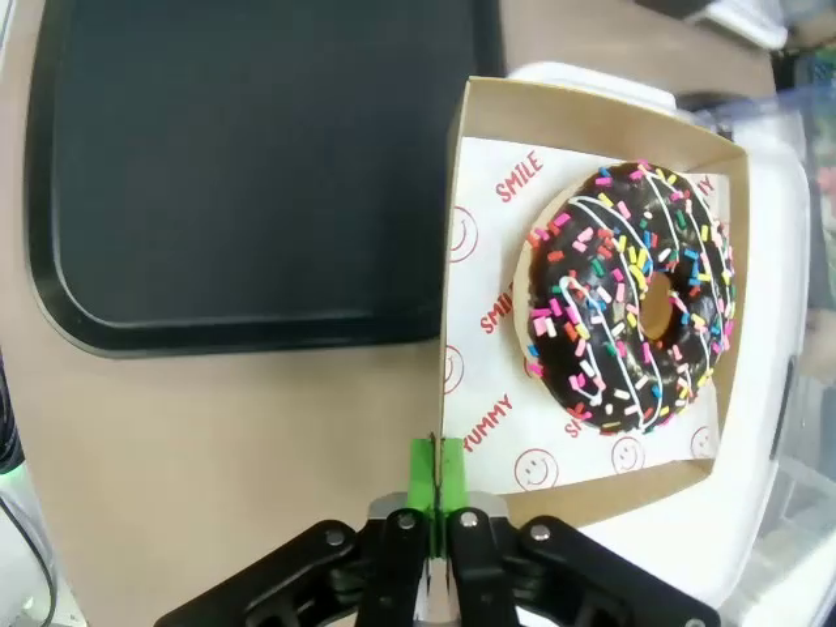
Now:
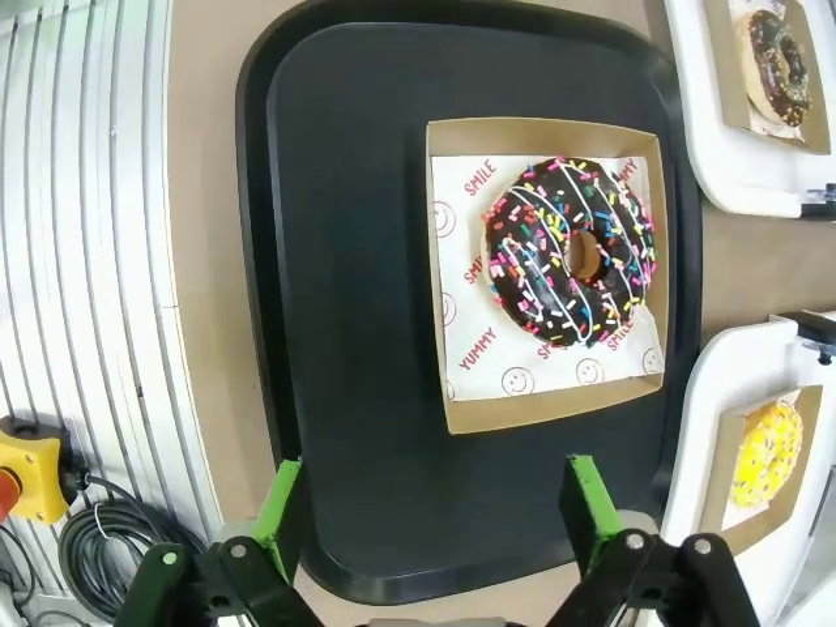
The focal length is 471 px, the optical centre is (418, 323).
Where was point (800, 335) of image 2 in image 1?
[681, 107]
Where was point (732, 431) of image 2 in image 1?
hidden
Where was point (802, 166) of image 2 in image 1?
out of view
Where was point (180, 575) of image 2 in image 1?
on the gripper
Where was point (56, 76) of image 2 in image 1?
out of view
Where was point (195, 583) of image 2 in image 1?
on the gripper
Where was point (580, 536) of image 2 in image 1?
on the gripper
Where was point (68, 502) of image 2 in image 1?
out of view
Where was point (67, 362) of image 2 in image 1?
out of view
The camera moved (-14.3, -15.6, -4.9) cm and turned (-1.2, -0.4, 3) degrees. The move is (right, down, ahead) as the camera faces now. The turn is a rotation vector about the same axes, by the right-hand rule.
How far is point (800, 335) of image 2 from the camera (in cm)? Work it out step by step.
In image 1: (681, 107)
Lens distortion: too large to triangulate
Estimated depth ≈ 28.3 cm
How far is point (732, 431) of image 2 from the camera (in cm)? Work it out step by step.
In image 1: hidden, so can't triangulate
Estimated depth ≈ 29.3 cm
